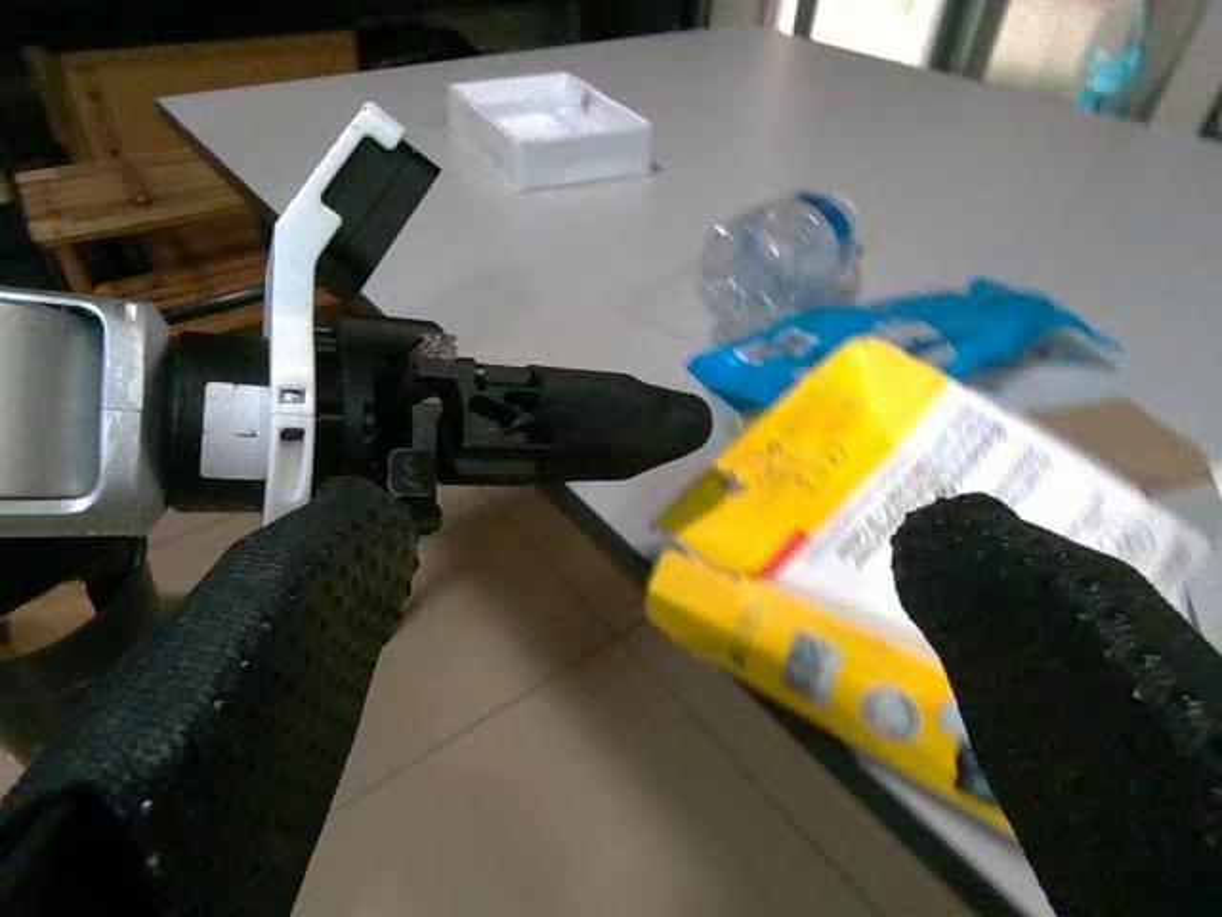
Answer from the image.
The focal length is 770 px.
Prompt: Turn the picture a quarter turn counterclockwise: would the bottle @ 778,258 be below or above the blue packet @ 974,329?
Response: below

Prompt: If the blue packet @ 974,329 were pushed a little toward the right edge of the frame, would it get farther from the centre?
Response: yes

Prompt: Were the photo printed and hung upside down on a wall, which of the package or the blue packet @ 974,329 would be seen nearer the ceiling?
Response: the package

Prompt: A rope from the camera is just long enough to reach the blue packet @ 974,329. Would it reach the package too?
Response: yes

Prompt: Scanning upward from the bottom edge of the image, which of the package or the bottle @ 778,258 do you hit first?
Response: the package

